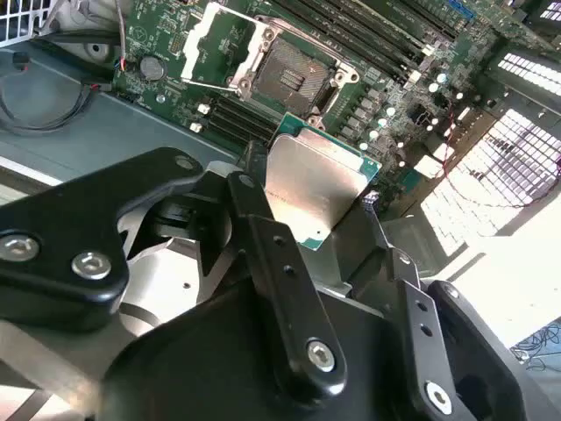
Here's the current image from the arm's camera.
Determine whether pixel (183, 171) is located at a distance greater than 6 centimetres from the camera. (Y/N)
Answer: Y.
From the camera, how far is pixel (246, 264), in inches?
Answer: The distance from the camera to pixel (246, 264) is 3 inches.
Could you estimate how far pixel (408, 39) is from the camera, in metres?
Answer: The camera is separated from pixel (408, 39) by 0.29 metres.
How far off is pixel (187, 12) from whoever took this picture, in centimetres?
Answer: Pixel (187, 12) lies at roughly 28 centimetres from the camera.
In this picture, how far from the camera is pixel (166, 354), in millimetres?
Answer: The camera sees pixel (166, 354) at a depth of 58 millimetres.
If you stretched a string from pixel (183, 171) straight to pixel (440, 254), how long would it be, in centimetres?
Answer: Going straight from pixel (183, 171) to pixel (440, 254) covers 25 centimetres.
